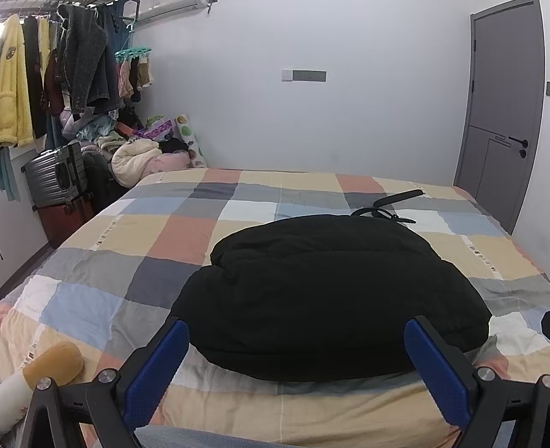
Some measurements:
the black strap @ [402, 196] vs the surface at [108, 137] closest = The black strap @ [402, 196].
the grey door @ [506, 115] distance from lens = 1121 millimetres.
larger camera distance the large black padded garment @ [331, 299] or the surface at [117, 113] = The surface at [117, 113].
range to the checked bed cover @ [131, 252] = 634 millimetres.
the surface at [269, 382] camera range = 315 millimetres.
